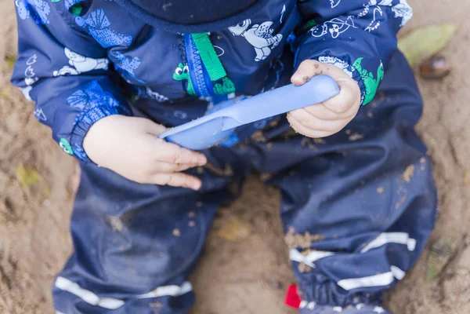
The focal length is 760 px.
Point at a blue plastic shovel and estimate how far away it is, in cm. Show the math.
Position in the image: (250, 113)
Opposite edges: (168, 141), (336, 83)
Span in pixels = √((336 - 168)² + (141 - 83)²) = 178 px
Actual span ≈ 14.3 cm
Distance = focal length · actual span / span in pixels = 760 · 14.3 / 178 = 61.1 cm
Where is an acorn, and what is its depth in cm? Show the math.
Position in the image: (435, 67)
Opposite edges: (419, 71), (449, 65)
Span in pixels = √((449 - 419)² + (71 - 65)²) = 31 px
Actual span ≈ 3.4 cm
Distance = focal length · actual span / span in pixels = 760 · 3.4 / 31 = 83.4 cm
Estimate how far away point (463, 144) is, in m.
0.815
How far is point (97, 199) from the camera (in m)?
0.775
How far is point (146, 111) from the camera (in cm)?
77.4
